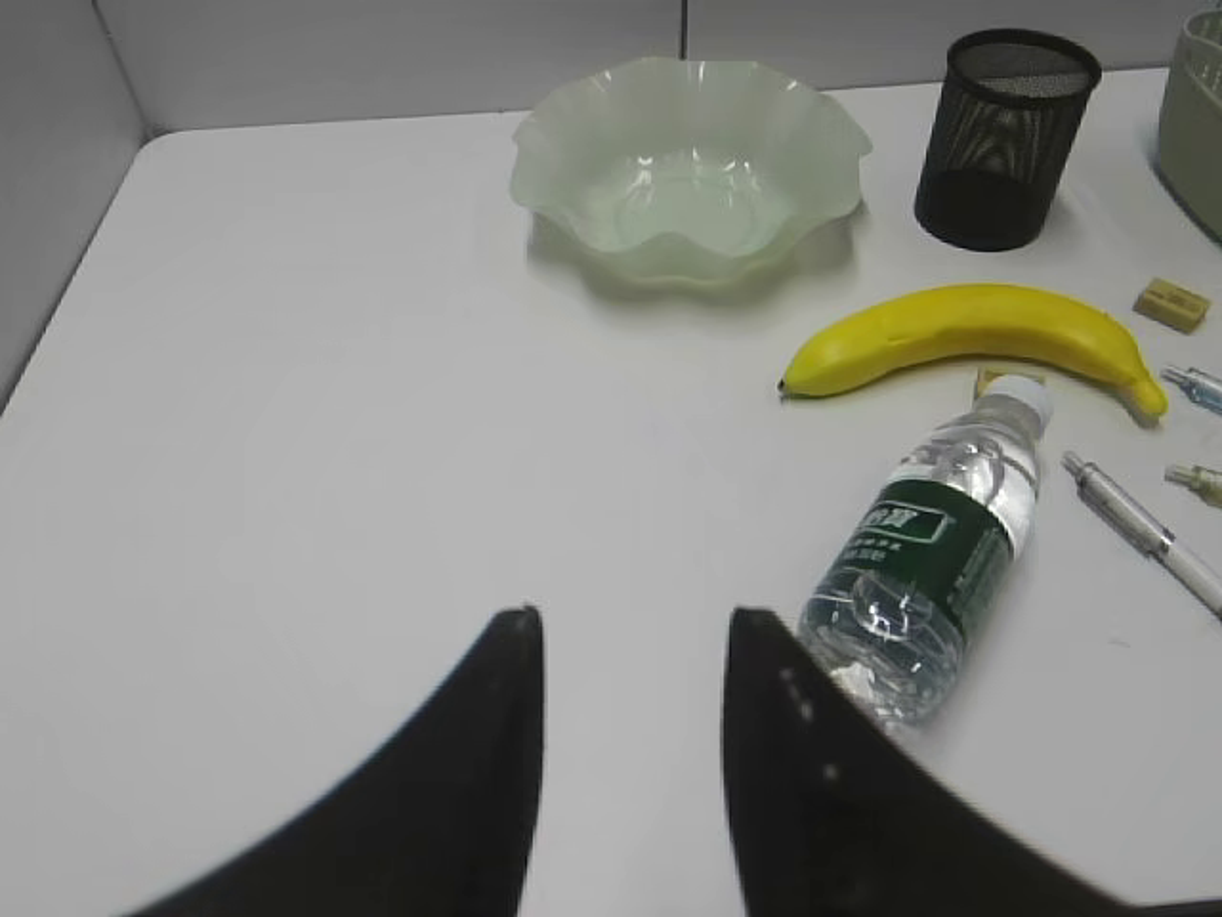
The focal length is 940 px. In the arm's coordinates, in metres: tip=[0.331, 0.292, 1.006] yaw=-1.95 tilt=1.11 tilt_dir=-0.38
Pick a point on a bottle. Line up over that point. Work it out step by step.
Bottle: at (934, 554)
Going straight down, the gripper lands: below the image
Gap right in the image ≈ 0.120 m
Gap up in the image ≈ 0.150 m
Image right, in the arm's axes = (cos(yaw), sin(yaw)) = (cos(-1.95), sin(-1.95)) = (-0.370, -0.929)
Image up, in the arm's axes = (-sin(yaw), cos(yaw)) = (0.929, -0.370)
Move = gap right * image right + gap up * image up = 0.120 * (-0.370, -0.929) + 0.150 * (0.929, -0.370) = (0.095, -0.167) m
Target = tip + move = (0.331, 0.292) + (0.095, -0.167) = (0.426, 0.125) m
Distance to move = sqrt(0.095^2 + (-0.167)^2) = 0.192 m
Lined up before the move (within 0.02 m)? 0.192 >= 0.02, so no
